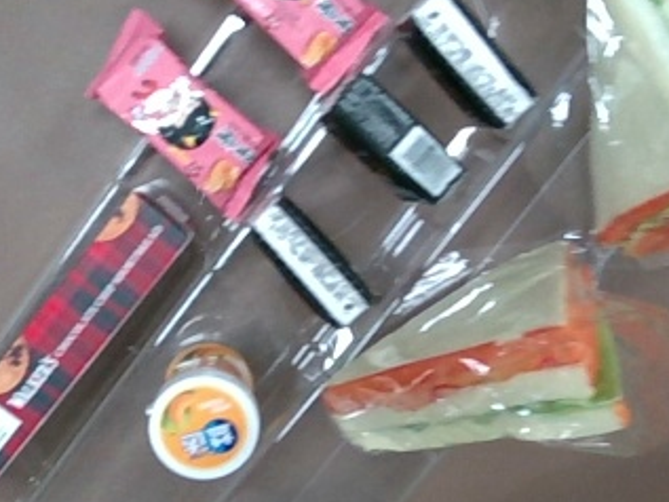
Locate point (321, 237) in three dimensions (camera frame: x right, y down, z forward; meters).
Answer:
(-0.007, -0.006, 0.419)

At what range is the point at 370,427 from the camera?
0.398 m

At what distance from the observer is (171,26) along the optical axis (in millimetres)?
537

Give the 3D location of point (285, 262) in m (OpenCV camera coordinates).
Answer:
(-0.025, 0.006, 0.414)

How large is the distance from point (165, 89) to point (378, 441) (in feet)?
0.770

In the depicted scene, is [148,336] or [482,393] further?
[148,336]

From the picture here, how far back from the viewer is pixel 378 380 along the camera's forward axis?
0.382 metres

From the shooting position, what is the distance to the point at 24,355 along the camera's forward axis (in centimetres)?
43.6

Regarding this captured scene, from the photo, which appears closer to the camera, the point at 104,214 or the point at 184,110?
the point at 184,110

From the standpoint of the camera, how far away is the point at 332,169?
0.536m

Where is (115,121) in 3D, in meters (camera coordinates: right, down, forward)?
(-0.145, -0.085, 0.538)

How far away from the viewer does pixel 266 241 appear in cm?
41.1

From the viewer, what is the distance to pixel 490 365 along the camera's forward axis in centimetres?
34.1

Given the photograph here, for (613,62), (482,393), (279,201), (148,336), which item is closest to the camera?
(482,393)

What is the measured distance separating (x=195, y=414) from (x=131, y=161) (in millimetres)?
215

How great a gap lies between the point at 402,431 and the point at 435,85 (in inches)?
7.96

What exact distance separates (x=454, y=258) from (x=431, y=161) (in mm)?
154

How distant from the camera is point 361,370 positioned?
0.395 m

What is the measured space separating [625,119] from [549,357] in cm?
11.8

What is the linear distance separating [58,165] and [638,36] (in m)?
0.357

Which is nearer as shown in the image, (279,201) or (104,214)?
(279,201)

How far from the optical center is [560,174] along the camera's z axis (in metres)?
0.564

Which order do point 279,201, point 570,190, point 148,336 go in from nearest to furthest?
point 279,201 → point 148,336 → point 570,190
